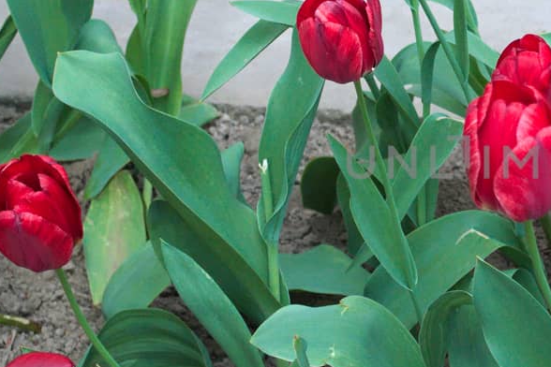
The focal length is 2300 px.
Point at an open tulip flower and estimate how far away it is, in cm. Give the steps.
Position in the image: (30, 212)
Endpoints: (3, 165), (60, 268)
Size in pixels = sqrt((60 - 3)^2 + (268 - 165)^2) = 118 px
Physical size: about 5.8 cm
Distance = focal length * physical size / size in pixels = 2300 * 5.8 / 118 = 113.1 cm
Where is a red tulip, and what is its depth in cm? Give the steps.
Position in the image: (518, 153)
Endpoints: (496, 79), (536, 218)
Size in pixels = sqrt((536 - 496)^2 + (218 - 79)^2) = 145 px
Physical size: about 6.4 cm
Distance = focal length * physical size / size in pixels = 2300 * 6.4 / 145 = 101.5 cm
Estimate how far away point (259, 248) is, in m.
1.341
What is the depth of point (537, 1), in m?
1.975
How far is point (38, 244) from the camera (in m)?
1.135
